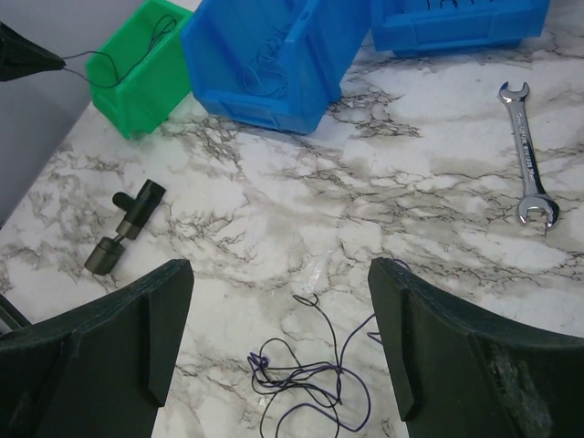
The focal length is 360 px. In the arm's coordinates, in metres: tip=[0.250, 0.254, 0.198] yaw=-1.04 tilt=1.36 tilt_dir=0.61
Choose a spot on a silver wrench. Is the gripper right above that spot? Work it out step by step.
Silver wrench: pixel (536, 200)
Spot straight below the gripper: (365, 337)
Offset right in the image ≈ 0.151 m
Offset up in the image ≈ 0.096 m
Image right, in the arm's axes = (cos(yaw), sin(yaw)) = (cos(-1.04), sin(-1.04)) = (0.506, -0.862)
Image up, in the arm's axes = (-sin(yaw), cos(yaw)) = (0.862, 0.506)
Move = offset right · image right + offset up · image up = 0.151 · (0.506, -0.862) + 0.096 · (0.862, 0.506) = (0.159, -0.082) m
Goal = tip + move = (0.250, 0.254) + (0.159, -0.082) = (0.409, 0.172) m
Length of the move = √(0.159² + (-0.082)²) = 0.179 m
Lined up (within 0.02 m)? 0.179 ≥ 0.02, so no
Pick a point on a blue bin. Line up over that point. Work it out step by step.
Blue bin: pixel (268, 61)
Spot straight below the gripper: (365, 337)
Offset right in the image ≈ -0.089 m
Offset up in the image ≈ 0.352 m
Image right, in the arm's axes = (cos(yaw), sin(yaw)) = (cos(-1.04), sin(-1.04)) = (0.506, -0.862)
Image up, in the arm's axes = (-sin(yaw), cos(yaw)) = (0.862, 0.506)
Move = offset right · image right + offset up · image up = -0.089 · (0.506, -0.862) + 0.352 · (0.862, 0.506) = (0.258, 0.255) m
Goal = tip + move = (0.250, 0.254) + (0.258, 0.255) = (0.508, 0.509) m
Length of the move = √(0.258² + 0.255²) = 0.363 m
Lined up to begin with (within 0.02 m)? 0.363 ≥ 0.02, so no
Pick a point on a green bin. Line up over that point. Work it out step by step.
Green bin: pixel (139, 104)
Spot straight below the gripper: (365, 337)
Offset right in the image ≈ -0.259 m
Offset up in the image ≈ 0.304 m
Image right, in the arm's axes = (cos(yaw), sin(yaw)) = (cos(-1.04), sin(-1.04)) = (0.506, -0.862)
Image up, in the arm's axes = (-sin(yaw), cos(yaw)) = (0.862, 0.506)
Move = offset right · image right + offset up · image up = -0.259 · (0.506, -0.862) + 0.304 · (0.862, 0.506) = (0.131, 0.377) m
Goal = tip + move = (0.250, 0.254) + (0.131, 0.377) = (0.381, 0.631) m
Length of the move = √(0.131² + 0.377²) = 0.399 m
Lined up to begin with (within 0.02 m)? 0.399 ≥ 0.02, so no
